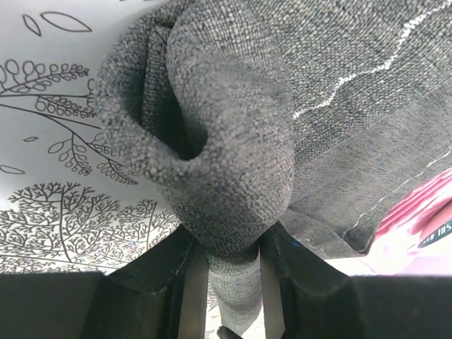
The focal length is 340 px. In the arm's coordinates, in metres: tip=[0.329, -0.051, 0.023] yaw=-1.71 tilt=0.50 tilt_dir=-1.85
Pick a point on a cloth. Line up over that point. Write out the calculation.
Cloth: at (274, 119)
Where the gripper would land: (226, 199)
Offset right in the picture ≈ 0.004 m
Offset up in the picture ≈ 0.069 m
Picture right, in the arm's axes = (cos(yaw), sin(yaw)) = (cos(-1.71), sin(-1.71)) = (-0.139, -0.990)
Picture up, in the arm's axes = (-sin(yaw), cos(yaw)) = (0.990, -0.139)
Move = offset right · picture right + offset up · picture up = 0.004 · (-0.139, -0.990) + 0.069 · (0.990, -0.139) = (0.068, -0.014) m
Target = tip + move = (0.329, -0.051) + (0.068, -0.014) = (0.397, -0.065) m
Distance to move = √(0.068² + (-0.014)²) = 0.069 m
Lined up before moving (within 0.02 m)? 0.069 ≥ 0.02, so no
